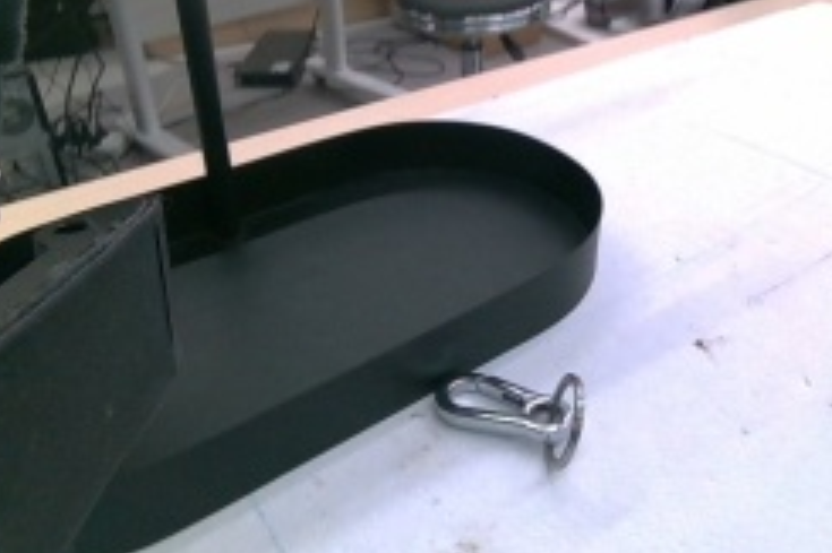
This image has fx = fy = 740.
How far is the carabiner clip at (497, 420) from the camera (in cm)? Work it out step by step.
Real span ≈ 4.7 cm
Opposite edges: (443, 420), (582, 420)
Span in pixels = 582 - 443 = 139 px
Distance = focal length × real span / span in pixels = 740 × 4.7 / 139 = 25.0 cm
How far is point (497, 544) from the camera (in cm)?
21.4
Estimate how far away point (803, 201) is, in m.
0.383
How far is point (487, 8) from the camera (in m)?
1.410
